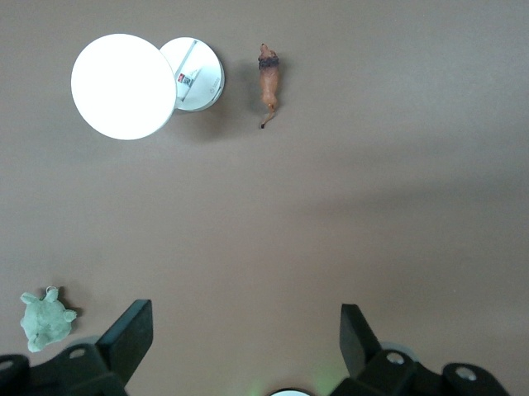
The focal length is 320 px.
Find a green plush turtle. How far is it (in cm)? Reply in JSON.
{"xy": [46, 321], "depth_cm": 63.5}
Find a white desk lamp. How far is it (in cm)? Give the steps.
Pixel: (129, 84)
Edge pixels: (147, 42), (147, 134)
Span in the image = 134 - 42 = 92 px
Real span: about 10.5 cm
Distance = focal length * real span / span in the image = 320 * 10.5 / 92 = 36.5 cm
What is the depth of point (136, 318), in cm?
13.2
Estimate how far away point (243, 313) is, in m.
0.67
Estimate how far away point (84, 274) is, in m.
0.66
